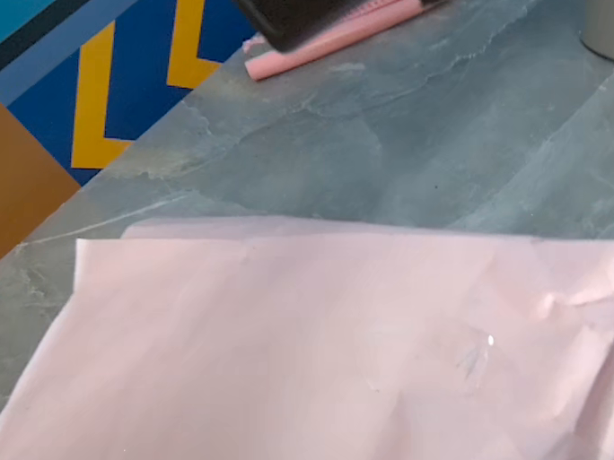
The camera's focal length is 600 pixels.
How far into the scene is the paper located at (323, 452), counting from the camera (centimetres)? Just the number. 15.1
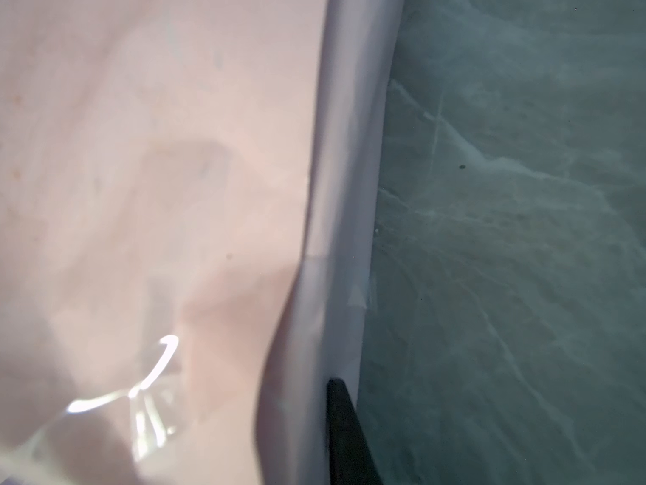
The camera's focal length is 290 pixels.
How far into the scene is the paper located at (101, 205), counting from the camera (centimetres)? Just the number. 6.9
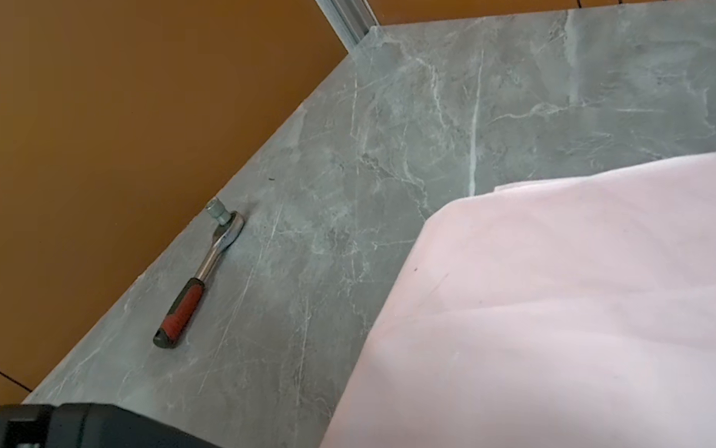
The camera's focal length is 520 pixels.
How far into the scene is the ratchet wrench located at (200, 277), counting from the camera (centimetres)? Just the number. 48.6
